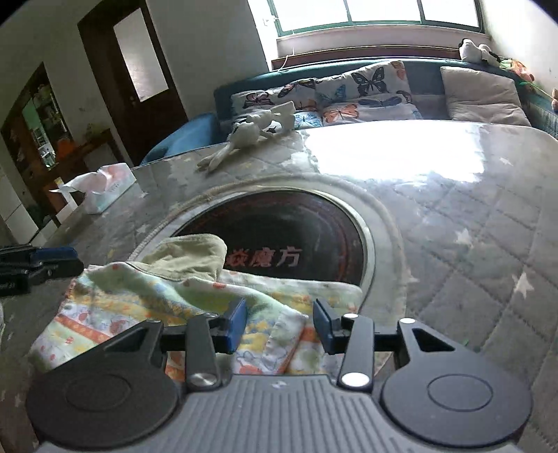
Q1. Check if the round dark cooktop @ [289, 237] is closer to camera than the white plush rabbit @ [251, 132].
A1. yes

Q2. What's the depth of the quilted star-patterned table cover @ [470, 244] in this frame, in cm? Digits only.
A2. 17.8

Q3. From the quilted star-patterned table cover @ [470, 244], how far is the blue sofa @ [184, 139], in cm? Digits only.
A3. 148.7

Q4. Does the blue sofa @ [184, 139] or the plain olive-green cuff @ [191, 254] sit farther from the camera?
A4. blue sofa

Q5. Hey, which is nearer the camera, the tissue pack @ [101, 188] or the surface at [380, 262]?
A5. surface at [380, 262]

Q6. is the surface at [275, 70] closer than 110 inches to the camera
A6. yes

